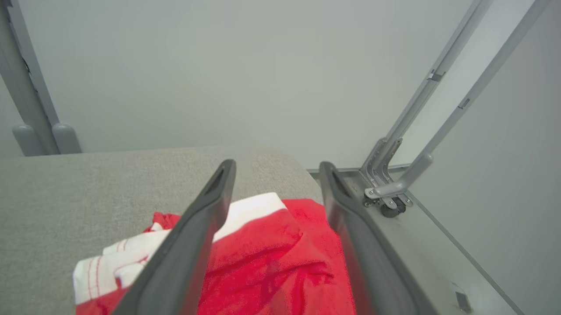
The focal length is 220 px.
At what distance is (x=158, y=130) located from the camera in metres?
0.520

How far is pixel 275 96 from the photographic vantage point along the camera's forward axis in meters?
0.551

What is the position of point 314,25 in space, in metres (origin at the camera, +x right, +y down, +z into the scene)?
(0.080, -0.288, 0.475)

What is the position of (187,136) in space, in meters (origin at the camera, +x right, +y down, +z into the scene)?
(-0.234, -0.047, 0.554)

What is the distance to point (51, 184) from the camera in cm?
23.8

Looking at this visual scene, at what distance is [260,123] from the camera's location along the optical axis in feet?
1.926

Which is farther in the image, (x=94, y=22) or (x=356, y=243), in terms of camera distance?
(x=94, y=22)

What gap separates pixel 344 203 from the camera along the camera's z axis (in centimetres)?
8.0

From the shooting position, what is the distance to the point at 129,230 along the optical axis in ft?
0.690

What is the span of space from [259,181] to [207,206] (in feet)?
0.804

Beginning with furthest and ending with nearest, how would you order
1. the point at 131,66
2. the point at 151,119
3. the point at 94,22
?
the point at 151,119
the point at 131,66
the point at 94,22

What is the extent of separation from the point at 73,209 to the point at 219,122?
0.371m

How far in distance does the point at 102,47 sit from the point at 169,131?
8.21 inches

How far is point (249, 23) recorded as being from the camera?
1.443 feet

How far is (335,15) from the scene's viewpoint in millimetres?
473

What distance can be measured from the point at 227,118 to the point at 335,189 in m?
0.503

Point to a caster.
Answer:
(390, 205)

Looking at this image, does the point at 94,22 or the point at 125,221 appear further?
the point at 94,22
